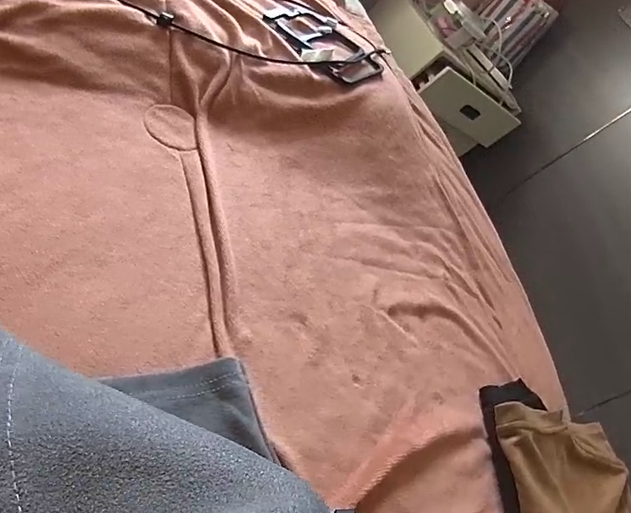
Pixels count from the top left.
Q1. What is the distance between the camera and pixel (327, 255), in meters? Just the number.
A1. 0.439

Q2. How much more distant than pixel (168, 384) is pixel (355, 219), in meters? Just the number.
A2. 0.226

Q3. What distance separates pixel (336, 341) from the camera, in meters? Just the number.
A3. 0.386

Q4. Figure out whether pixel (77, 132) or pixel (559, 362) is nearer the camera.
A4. pixel (77, 132)

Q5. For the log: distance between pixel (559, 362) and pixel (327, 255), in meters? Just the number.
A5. 1.137

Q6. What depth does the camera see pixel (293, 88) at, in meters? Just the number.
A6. 0.514

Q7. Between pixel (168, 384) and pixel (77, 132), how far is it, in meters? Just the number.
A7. 0.209

